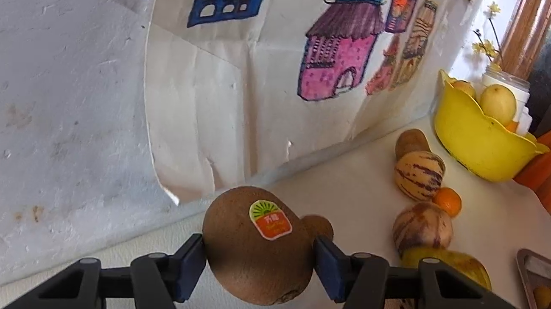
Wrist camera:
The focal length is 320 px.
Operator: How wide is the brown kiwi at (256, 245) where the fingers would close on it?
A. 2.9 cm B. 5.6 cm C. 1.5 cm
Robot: B
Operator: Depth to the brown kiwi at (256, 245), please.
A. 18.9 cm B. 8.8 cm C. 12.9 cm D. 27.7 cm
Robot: C
